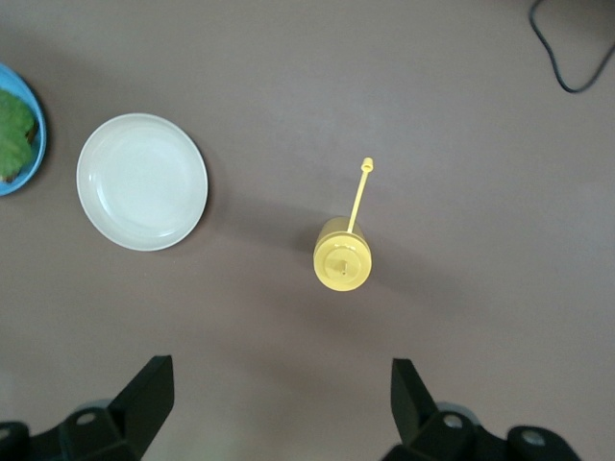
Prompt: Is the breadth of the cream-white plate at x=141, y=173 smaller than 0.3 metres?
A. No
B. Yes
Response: B. Yes

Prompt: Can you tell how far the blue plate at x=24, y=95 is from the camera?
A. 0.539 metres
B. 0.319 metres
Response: A. 0.539 metres

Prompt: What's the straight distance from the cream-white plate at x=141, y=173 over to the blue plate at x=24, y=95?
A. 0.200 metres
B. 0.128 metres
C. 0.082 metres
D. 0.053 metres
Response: A. 0.200 metres

